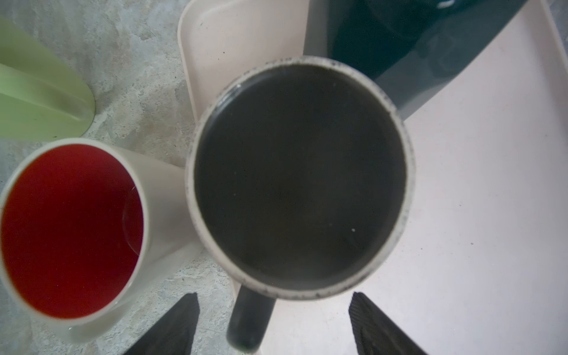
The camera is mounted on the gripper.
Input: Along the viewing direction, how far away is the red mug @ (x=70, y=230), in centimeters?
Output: I'd say 12.6 centimeters.
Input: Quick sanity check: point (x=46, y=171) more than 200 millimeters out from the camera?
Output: No.
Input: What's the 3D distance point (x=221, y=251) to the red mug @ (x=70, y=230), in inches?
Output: It's about 4.9 inches.
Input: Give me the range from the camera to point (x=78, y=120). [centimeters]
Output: Close to 17.0 centimeters.
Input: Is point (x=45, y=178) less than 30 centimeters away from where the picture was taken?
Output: Yes.
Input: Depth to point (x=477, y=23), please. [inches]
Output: I'd say 2.4 inches.
